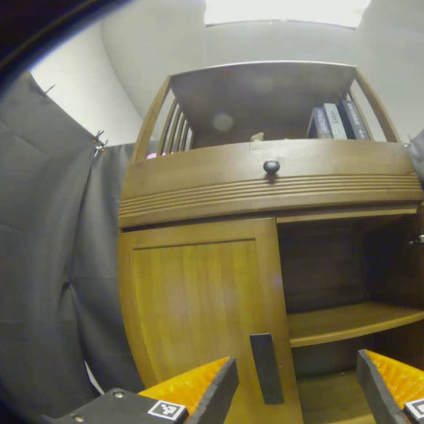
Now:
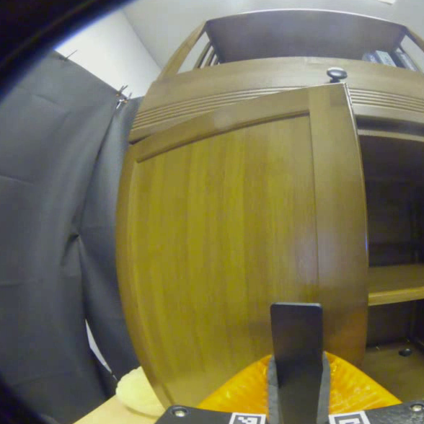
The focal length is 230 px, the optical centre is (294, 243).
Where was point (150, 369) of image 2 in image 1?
hidden
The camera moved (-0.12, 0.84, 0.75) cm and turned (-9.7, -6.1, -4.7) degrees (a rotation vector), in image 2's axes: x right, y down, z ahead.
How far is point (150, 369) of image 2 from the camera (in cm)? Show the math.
Match in image 1: hidden, so can't triangulate
Depth by eye ≈ 18.4 cm
